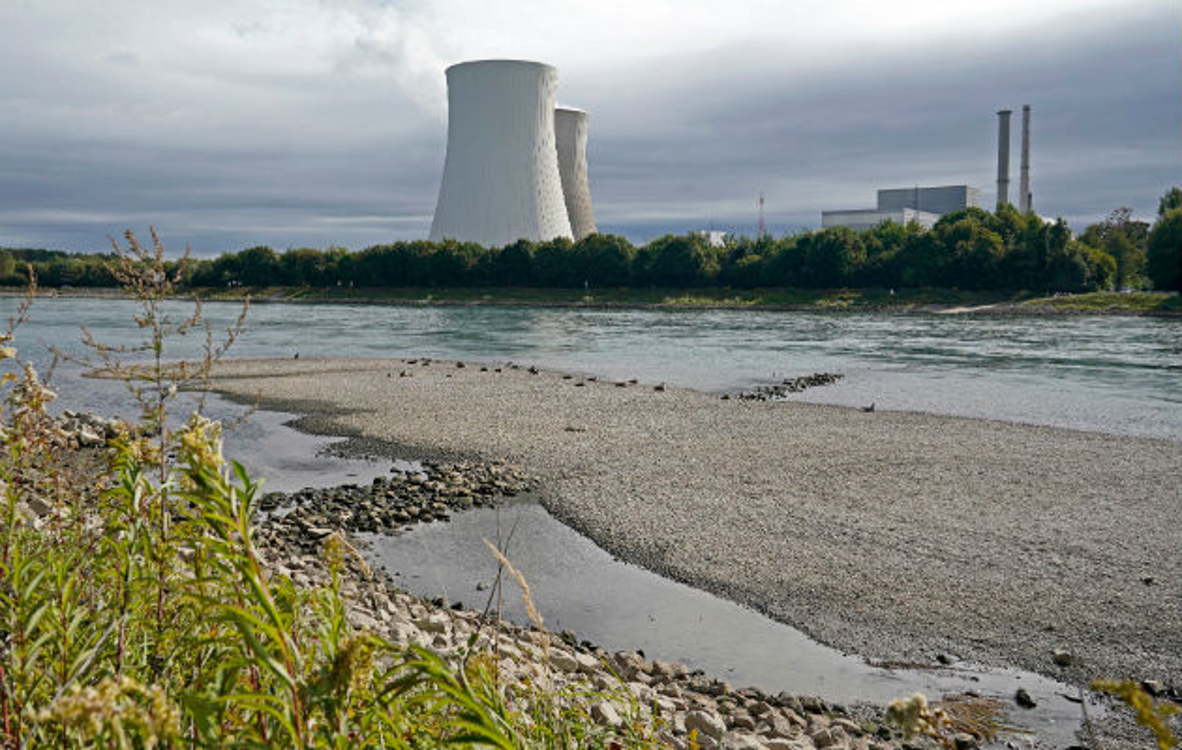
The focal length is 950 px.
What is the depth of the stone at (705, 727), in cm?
407.0
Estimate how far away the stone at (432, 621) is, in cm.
545.7
